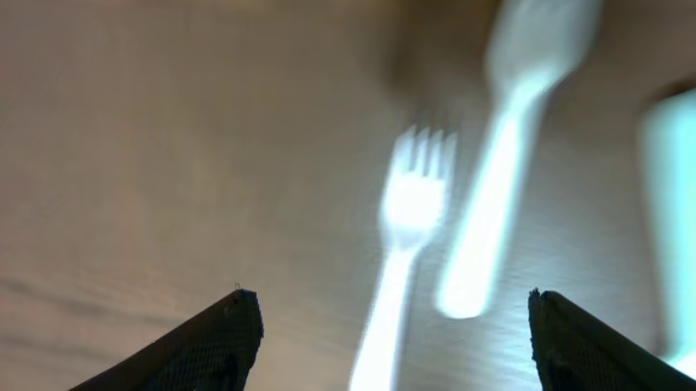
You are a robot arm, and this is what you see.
Quick one: down or up in the image to get the gripper lined up with the handle @ <375, 367>?
[1] down [2] up
=> [1]
Relative to the fork @ <415, 195>, is the gripper positioned on the left or the right in this image?
[1] left [2] right
=> [1]
In this photo, which way must the fork @ <415, 195> travel vertically to reach the handle @ <375, 367>: up or down?
[1] down [2] up
=> [1]
